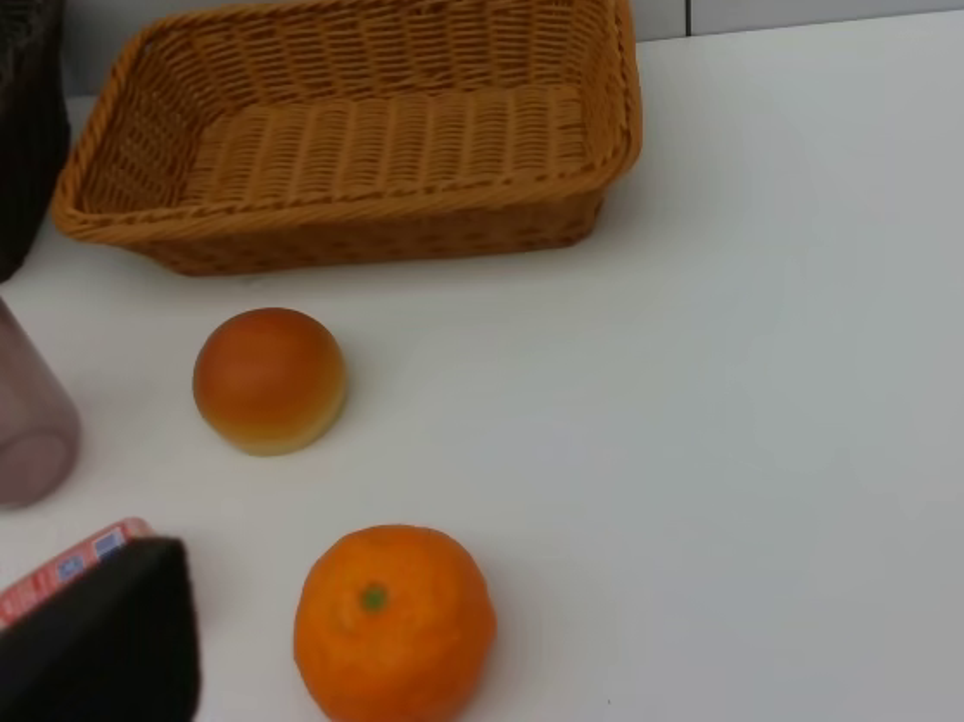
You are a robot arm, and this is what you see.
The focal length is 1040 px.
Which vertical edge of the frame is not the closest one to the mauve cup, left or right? right
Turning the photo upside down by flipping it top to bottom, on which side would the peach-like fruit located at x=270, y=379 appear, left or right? left
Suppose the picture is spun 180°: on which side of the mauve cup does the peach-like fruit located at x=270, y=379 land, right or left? left
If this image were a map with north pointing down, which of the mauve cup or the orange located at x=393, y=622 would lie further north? the orange
